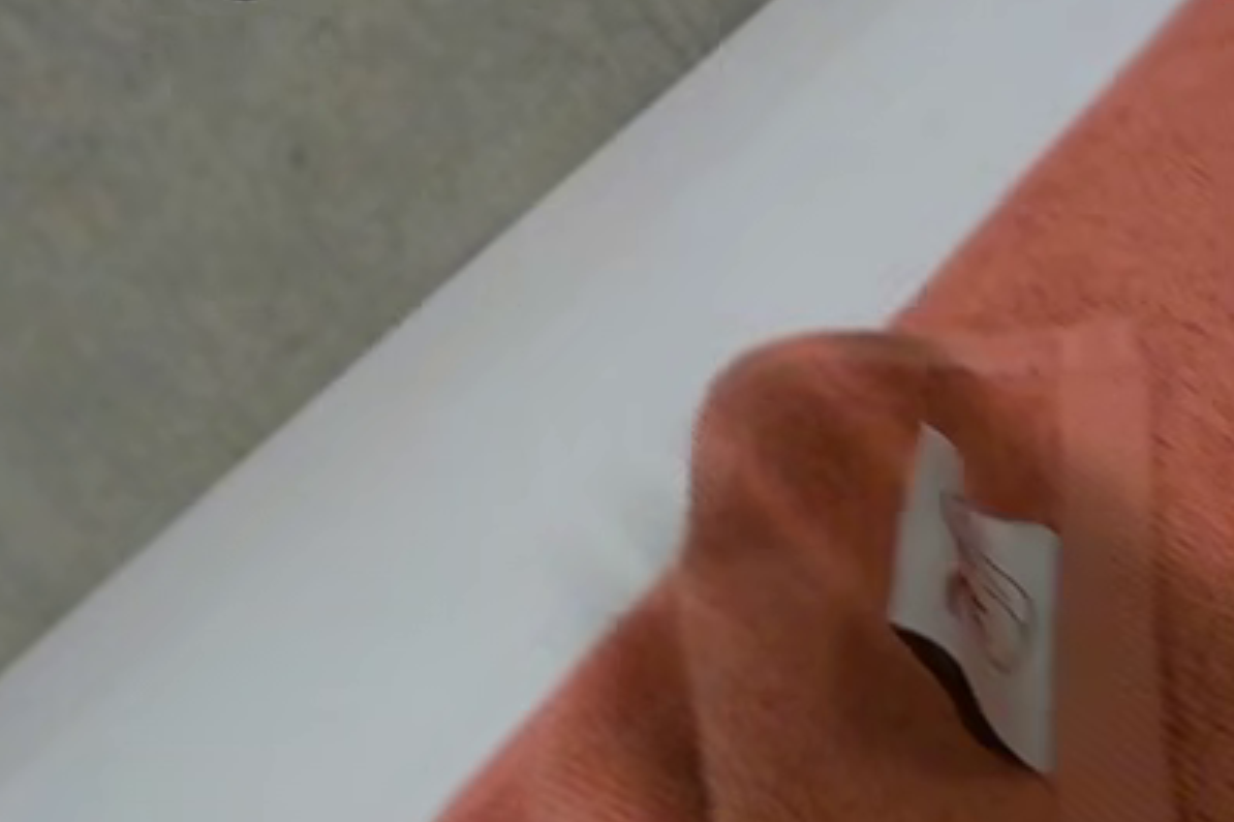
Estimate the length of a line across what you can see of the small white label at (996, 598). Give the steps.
Physical span ≈ 3.2 cm
Endpoints: (891, 597), (1055, 599)
Span in pixels = sqrt((1055 - 891)^2 + (599 - 597)^2) = 164 px
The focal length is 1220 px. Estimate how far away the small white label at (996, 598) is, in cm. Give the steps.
Distance from the camera = focal length * physical span / span in pixels = 1220 * 3.2 / 164 = 23.8 cm
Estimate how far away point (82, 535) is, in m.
0.625
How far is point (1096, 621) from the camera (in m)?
0.214
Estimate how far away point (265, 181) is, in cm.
62.9
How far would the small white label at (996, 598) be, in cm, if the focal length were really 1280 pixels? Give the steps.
Distance from the camera = focal length * physical span / span in pixels = 1280 * 3.2 / 164 = 25.0 cm
